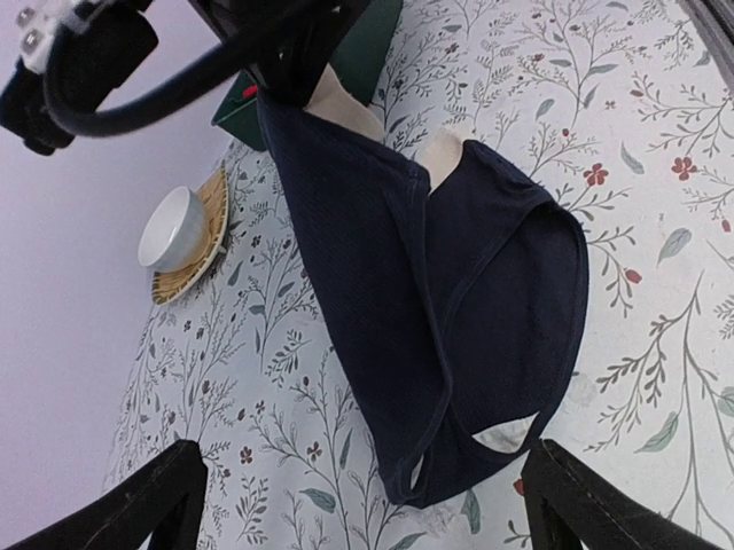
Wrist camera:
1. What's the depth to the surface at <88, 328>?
0.463m.
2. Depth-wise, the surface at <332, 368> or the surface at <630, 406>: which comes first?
The surface at <630, 406>.
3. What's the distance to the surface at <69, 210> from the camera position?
0.444m.
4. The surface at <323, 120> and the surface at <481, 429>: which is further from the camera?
The surface at <481, 429>.
